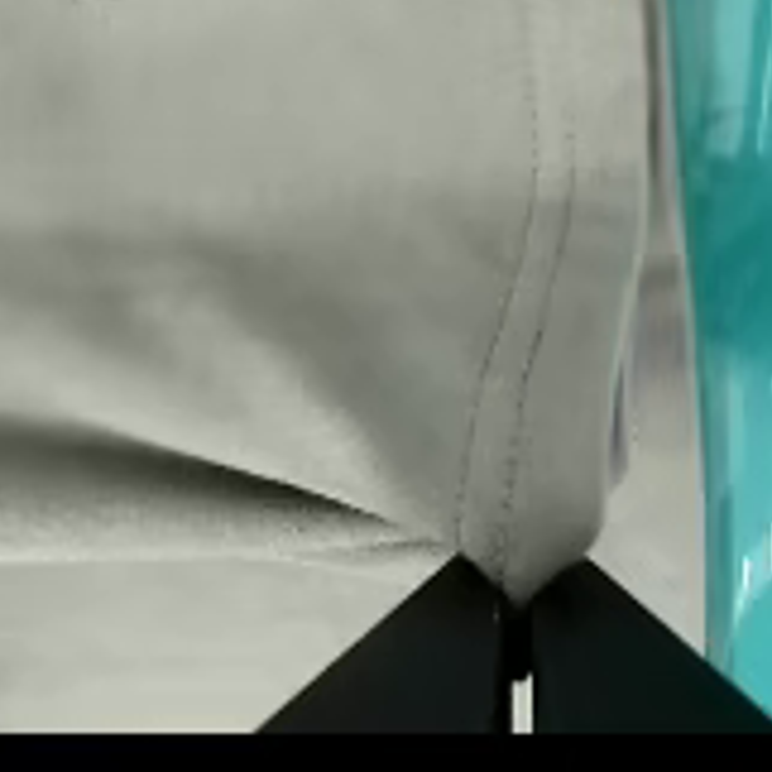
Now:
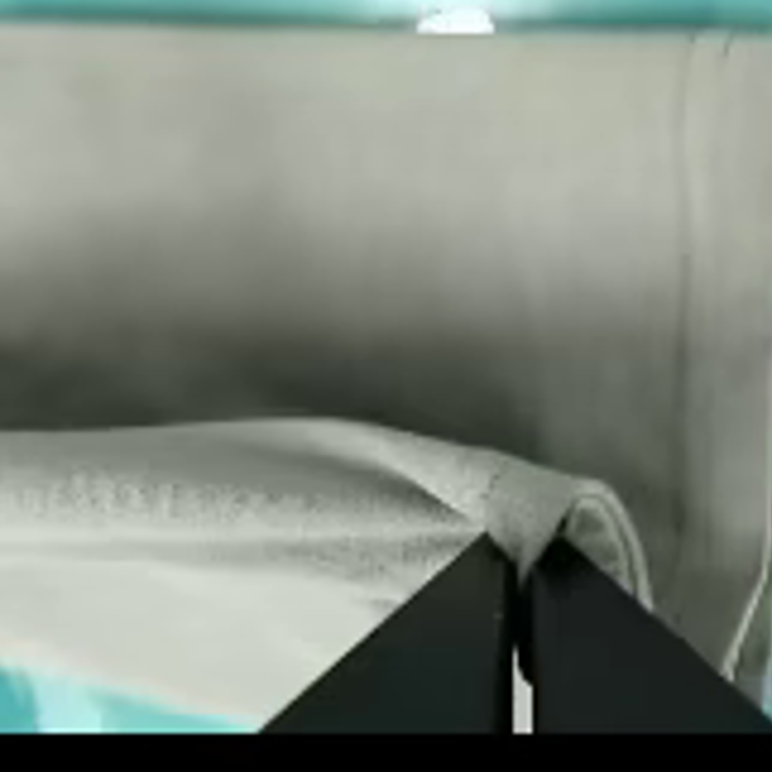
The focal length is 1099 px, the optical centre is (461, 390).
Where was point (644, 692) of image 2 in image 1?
on the gripper
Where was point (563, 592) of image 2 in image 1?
on the gripper
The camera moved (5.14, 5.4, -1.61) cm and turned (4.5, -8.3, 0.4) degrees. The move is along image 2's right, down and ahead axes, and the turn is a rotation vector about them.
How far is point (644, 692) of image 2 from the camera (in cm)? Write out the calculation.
Same point in image 1: it moves with the camera, so can't triangulate
Depth by eye ~ 11.3 cm
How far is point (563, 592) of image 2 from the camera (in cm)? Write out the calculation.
Same point in image 1: it moves with the camera, so can't triangulate
Depth by eye ~ 14.0 cm
